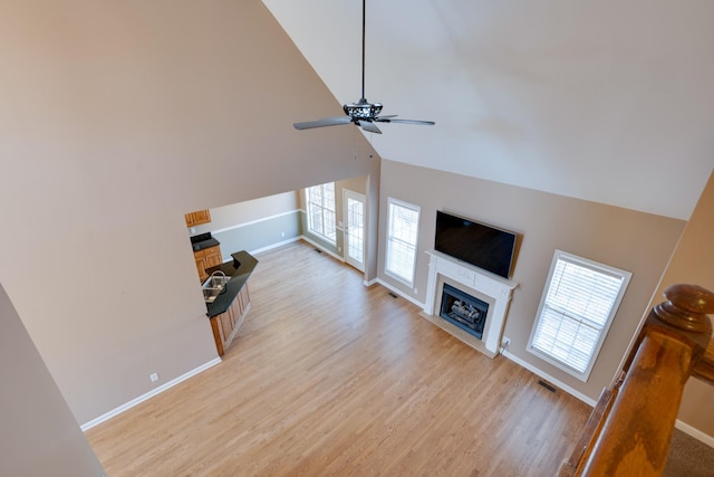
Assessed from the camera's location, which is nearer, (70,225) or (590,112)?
(590,112)

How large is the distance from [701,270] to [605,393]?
1.93 meters

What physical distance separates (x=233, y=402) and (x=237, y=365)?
2.33 feet

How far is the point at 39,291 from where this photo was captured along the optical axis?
356 cm

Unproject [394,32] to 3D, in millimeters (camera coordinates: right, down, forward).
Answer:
(383, -2104, 3236)

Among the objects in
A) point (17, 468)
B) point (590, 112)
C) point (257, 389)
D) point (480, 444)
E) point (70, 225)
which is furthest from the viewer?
point (257, 389)

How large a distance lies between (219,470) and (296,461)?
94cm

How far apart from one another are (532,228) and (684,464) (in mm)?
3212

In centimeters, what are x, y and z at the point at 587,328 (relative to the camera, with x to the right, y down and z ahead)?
(327, 128, 448)

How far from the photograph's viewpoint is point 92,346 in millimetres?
4066

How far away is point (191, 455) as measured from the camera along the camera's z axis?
408 cm

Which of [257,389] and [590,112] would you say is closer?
[590,112]

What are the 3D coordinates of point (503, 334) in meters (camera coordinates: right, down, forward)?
(2.55, 1.67, 5.50)

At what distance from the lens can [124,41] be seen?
3.33 meters

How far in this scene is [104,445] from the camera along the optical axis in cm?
416

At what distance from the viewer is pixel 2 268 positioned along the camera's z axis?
3301 millimetres

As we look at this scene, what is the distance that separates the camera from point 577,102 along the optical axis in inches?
114

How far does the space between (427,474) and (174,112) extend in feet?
17.7

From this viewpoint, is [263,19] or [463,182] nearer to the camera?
[263,19]

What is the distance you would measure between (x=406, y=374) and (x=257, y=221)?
5851mm

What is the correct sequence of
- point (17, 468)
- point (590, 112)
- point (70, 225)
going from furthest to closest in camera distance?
point (70, 225) > point (590, 112) > point (17, 468)

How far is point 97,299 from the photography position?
394 cm

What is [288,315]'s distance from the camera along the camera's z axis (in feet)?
21.6
